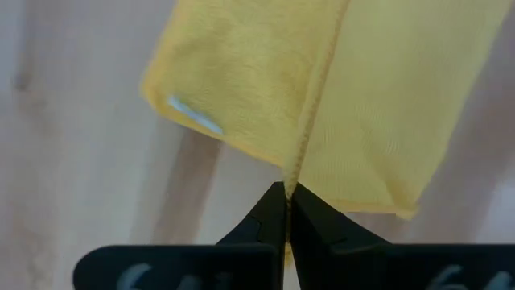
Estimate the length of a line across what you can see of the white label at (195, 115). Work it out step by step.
Actual size ≈ 3.6 cm
Endpoints: (168, 98), (222, 132)
Size in pixels = √((222 - 168)² + (132 - 98)²) = 64 px
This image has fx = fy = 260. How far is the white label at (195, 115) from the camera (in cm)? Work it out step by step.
Distance = focal length · actual size / size in pixels = 260 · 3.6 / 64 = 14.6 cm
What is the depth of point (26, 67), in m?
0.15
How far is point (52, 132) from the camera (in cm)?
15.8
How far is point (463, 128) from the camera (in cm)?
15.5
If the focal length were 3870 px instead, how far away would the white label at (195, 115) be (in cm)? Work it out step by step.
Distance = focal length · actual size / size in pixels = 3870 · 3.6 / 64 = 217.7 cm
